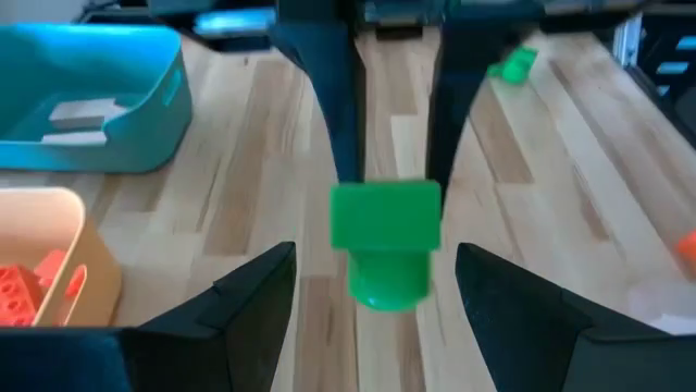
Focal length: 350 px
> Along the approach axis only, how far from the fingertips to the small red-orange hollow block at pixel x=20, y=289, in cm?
Approximately 10.8 centimeters.
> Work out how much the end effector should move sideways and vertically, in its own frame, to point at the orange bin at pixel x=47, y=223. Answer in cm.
To center the orange bin at pixel x=47, y=223 on the tool axis, the gripper moves 22.7 centimeters to the left and 4.6 centimeters down.
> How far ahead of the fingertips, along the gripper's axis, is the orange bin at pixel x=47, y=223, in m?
Close to 0.130 meters.
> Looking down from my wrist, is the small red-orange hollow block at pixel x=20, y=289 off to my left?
Yes.
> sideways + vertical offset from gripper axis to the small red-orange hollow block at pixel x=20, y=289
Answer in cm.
In the gripper's own frame, pointing the fingers straight at the small red-orange hollow block at pixel x=20, y=289 calls for a shift of 23.9 centimeters to the left and 8.5 centimeters down.
